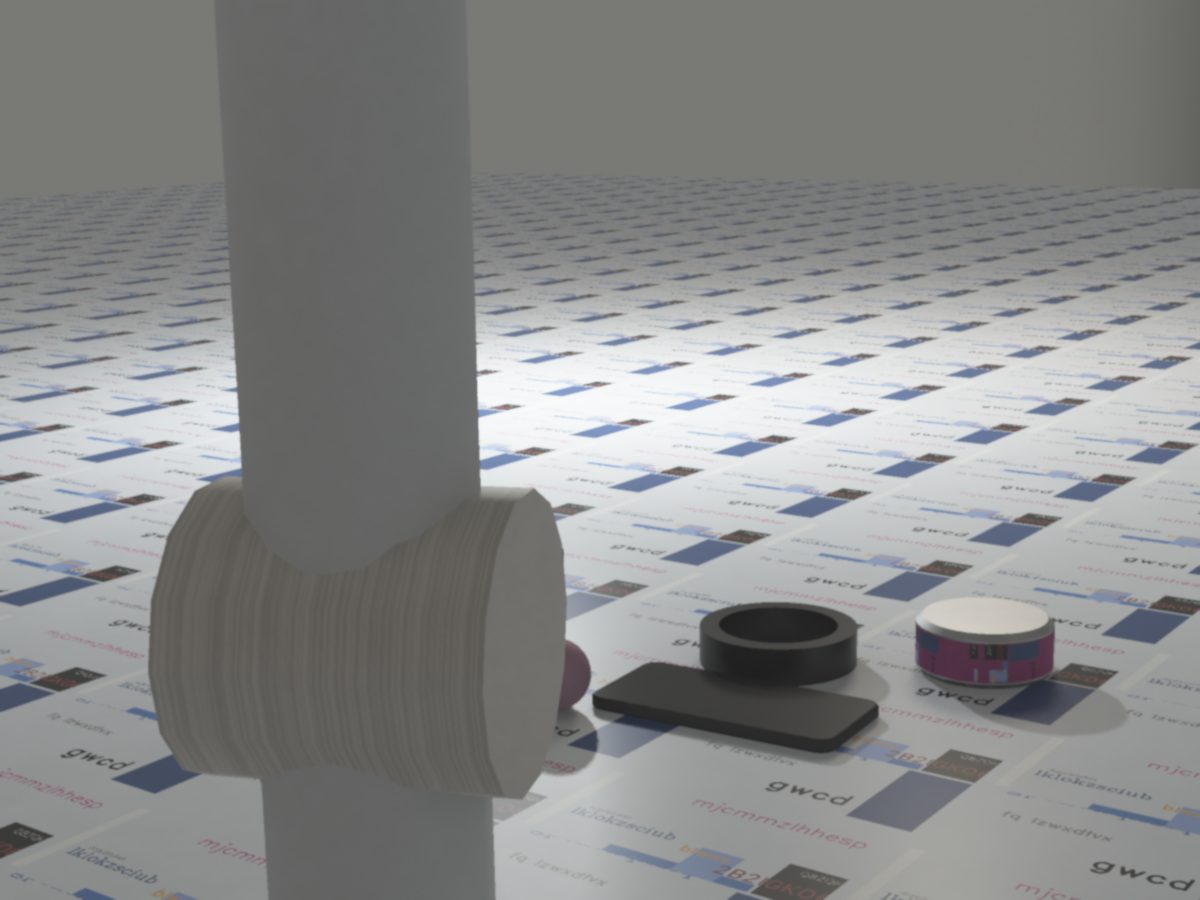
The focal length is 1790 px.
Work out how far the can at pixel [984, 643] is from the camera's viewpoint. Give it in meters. 1.08 meters
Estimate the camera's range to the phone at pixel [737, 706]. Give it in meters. 1.04 meters
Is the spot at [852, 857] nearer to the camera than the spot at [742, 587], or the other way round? The spot at [852, 857]
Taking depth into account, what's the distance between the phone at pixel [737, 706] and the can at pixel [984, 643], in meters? 0.16 meters
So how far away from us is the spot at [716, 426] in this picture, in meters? 1.90 meters
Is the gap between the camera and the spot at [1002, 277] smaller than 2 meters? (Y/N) N
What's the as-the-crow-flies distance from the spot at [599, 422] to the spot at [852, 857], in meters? 1.11 meters
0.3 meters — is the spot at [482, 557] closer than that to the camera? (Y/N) N
